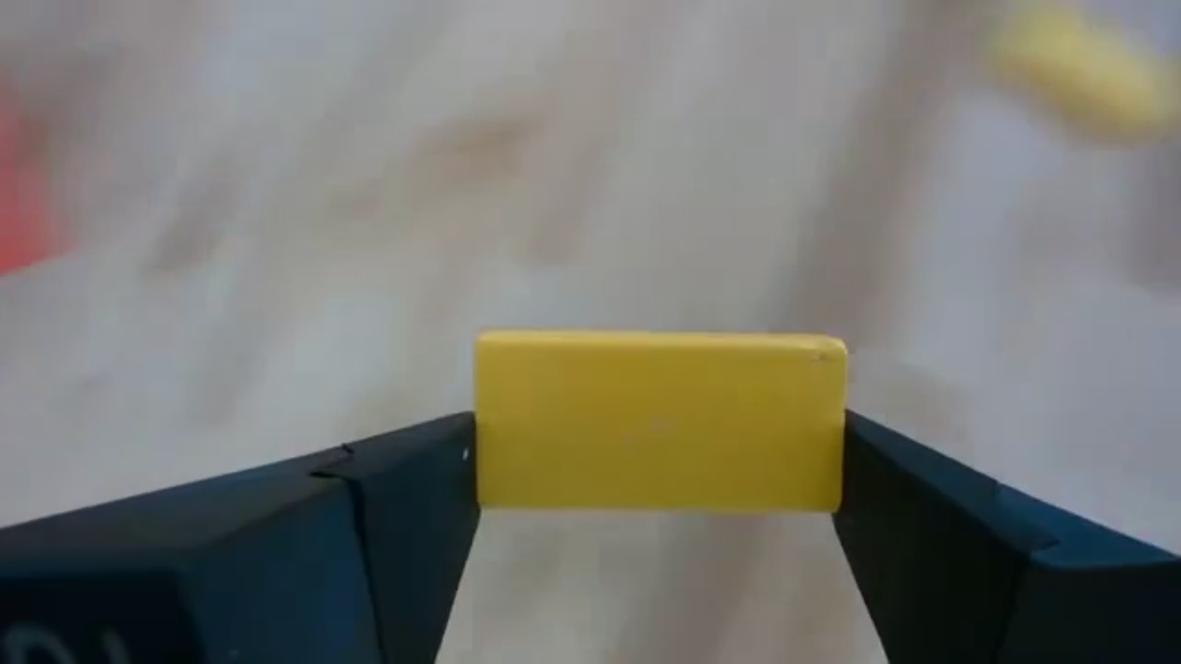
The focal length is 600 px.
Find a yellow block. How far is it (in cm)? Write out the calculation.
Pixel: (650, 421)
Opposite edges: (476, 418), (841, 423)
Apparent span = √((841 − 476)² + (423 − 418)²) = 365 px
Real span ≈ 5.8 cm
Distance from the camera = focal length × real span / apparent span = 600 × 5.8 / 365 = 9.5 cm
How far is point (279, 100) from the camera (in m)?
0.181
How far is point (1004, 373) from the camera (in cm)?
22.5
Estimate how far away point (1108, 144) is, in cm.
24.0
